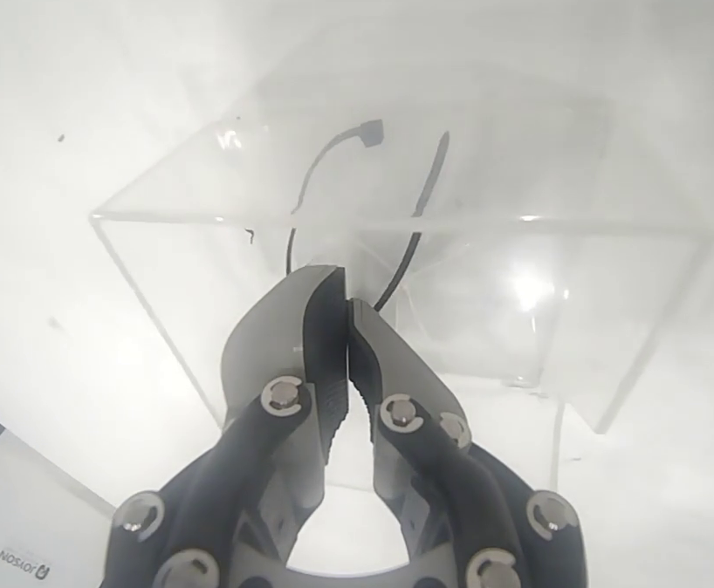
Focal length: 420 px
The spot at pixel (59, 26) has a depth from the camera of 0.095 m.
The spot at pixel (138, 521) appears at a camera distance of 0.070 m.
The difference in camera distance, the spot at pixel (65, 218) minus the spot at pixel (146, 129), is 0.031 m.
